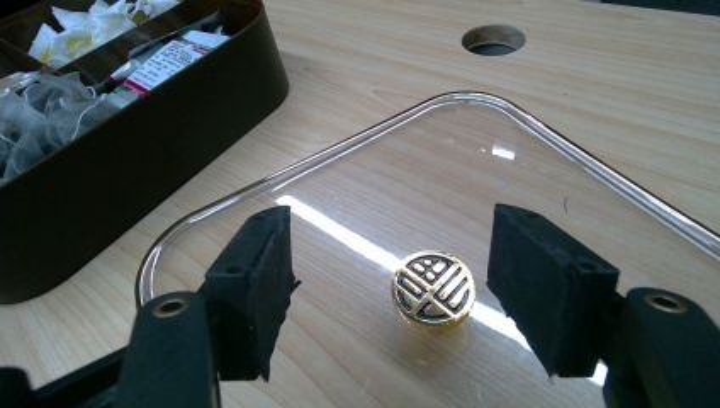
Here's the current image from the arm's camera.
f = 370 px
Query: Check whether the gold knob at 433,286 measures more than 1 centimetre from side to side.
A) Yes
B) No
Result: A
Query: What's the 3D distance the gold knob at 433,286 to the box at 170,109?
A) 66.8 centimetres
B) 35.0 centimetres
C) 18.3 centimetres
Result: C
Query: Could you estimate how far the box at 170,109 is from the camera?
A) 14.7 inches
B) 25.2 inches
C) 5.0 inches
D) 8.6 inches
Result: D
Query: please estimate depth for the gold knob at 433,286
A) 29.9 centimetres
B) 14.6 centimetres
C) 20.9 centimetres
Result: B
